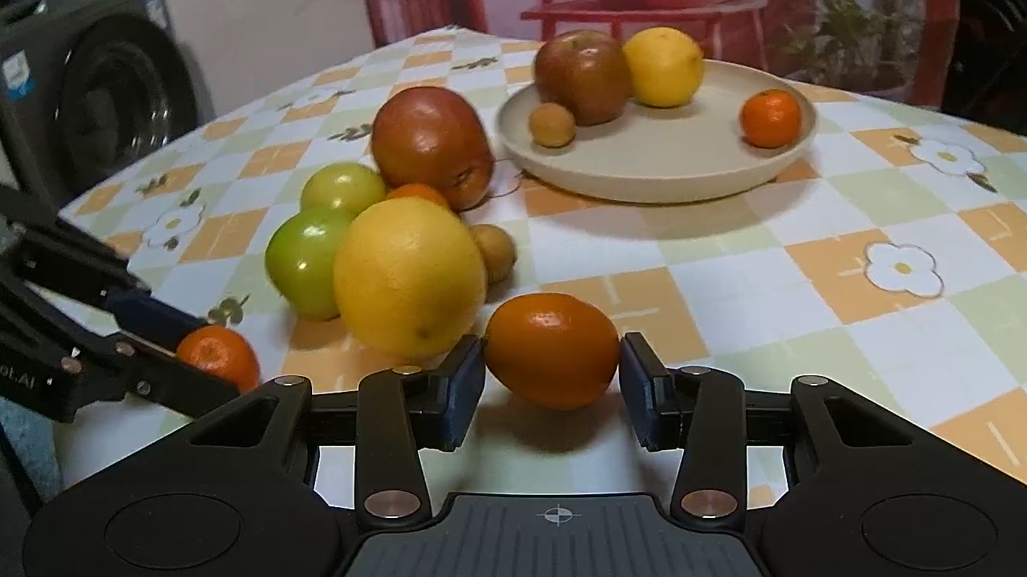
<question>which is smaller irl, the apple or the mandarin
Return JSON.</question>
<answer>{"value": "mandarin"}</answer>
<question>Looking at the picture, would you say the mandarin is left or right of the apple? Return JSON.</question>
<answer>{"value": "right"}</answer>
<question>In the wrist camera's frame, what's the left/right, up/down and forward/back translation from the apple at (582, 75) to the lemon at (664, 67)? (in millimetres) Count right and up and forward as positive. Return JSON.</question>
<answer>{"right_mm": 54, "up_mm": 11, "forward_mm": 14}</answer>
